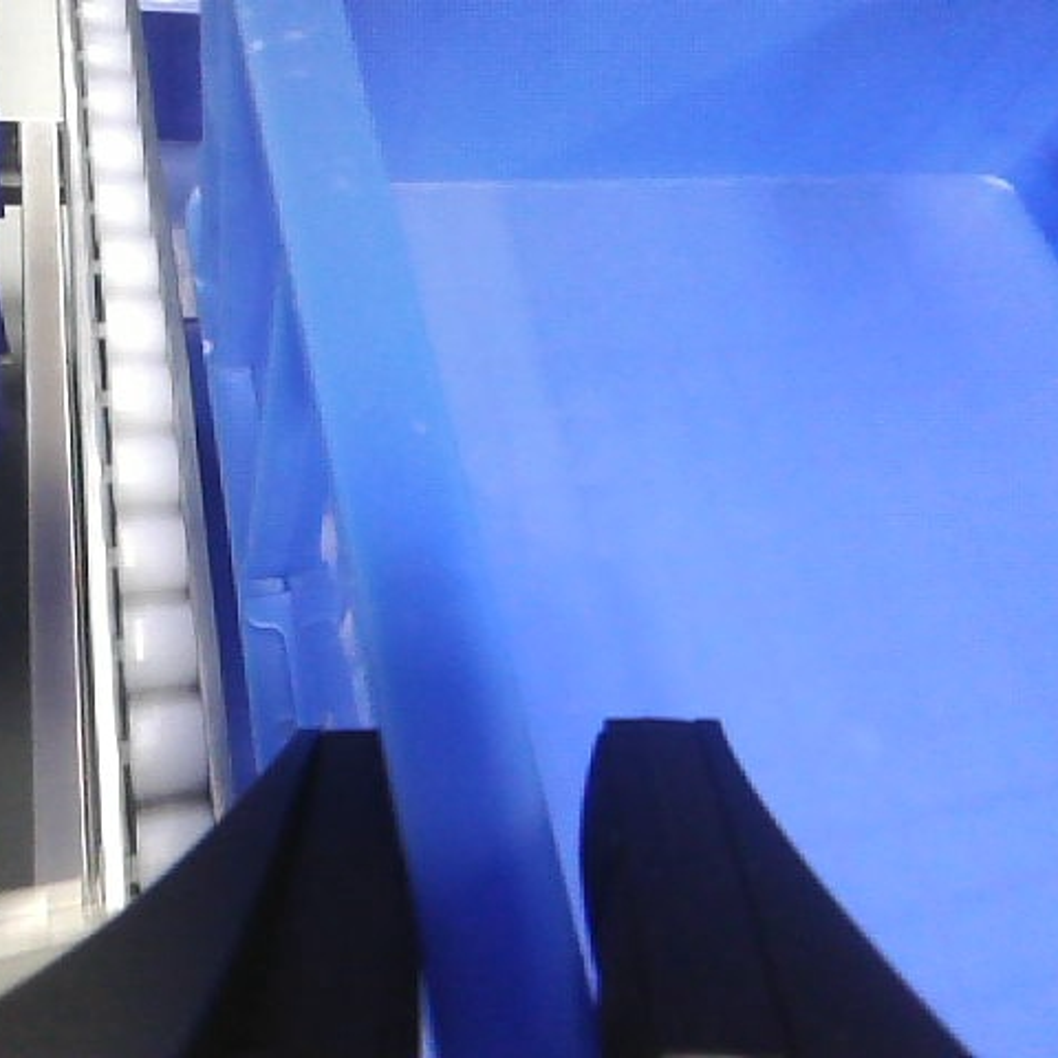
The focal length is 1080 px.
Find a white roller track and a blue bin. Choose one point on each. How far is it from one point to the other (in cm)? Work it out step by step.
White roller track: pixel (173, 810), depth ≈ 32.0 cm
Blue bin: pixel (730, 362), depth ≈ 33.7 cm
Offset in the image plane ≈ 21.5 cm
Depth offset = 33.7 − 32.0 = 1.7 cm
Distance = √(offset in the image plane² + depth offset²) = √(21.5² + 1.7²) = 21.6 cm
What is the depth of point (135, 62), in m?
0.49
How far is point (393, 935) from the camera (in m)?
0.08
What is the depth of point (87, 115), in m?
0.47
